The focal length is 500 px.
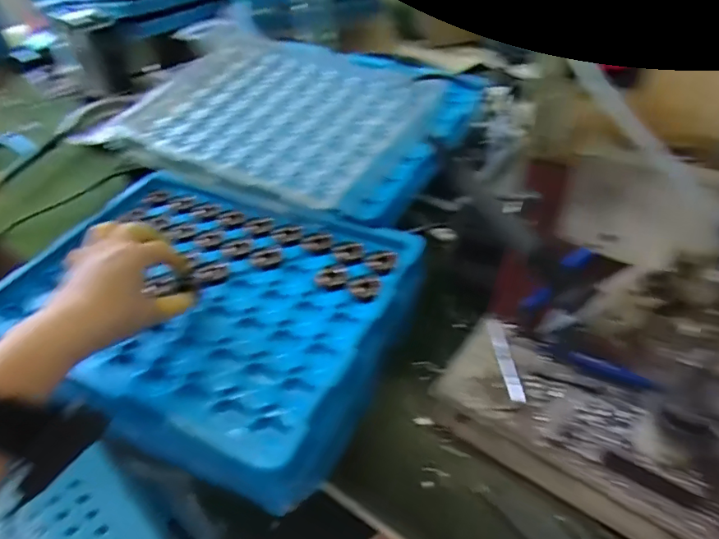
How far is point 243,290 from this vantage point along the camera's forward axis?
492 mm

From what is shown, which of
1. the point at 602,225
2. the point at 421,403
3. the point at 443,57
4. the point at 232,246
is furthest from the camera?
the point at 443,57

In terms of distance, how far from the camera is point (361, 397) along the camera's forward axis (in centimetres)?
41.7

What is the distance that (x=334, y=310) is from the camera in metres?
0.465

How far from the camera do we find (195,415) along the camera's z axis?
1.296ft

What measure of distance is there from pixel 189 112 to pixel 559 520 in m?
0.642

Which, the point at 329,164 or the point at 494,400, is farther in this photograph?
the point at 329,164

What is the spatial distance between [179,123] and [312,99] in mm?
183

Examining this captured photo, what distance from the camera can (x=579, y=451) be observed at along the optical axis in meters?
0.346

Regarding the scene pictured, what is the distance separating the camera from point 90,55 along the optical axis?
1.023 meters

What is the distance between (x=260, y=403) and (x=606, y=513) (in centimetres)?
26.4

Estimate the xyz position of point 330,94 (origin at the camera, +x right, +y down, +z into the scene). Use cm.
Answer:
(-3.8, -23.1, 66.4)

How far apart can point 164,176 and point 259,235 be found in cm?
16.3

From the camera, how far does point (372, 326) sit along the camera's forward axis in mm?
427

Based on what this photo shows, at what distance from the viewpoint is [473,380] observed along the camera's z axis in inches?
15.91

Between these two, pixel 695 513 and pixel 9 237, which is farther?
pixel 9 237

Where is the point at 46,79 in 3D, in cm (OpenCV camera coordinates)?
(-65.3, -39.7, 104.5)

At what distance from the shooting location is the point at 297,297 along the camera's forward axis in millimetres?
477

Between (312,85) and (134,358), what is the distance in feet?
1.412

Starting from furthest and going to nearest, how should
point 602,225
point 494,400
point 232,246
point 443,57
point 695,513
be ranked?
1. point 443,57
2. point 232,246
3. point 494,400
4. point 695,513
5. point 602,225

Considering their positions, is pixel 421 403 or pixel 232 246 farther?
pixel 232 246

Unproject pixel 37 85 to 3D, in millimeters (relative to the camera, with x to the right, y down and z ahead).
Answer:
(-662, -379, 1031)

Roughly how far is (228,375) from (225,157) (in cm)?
29.5
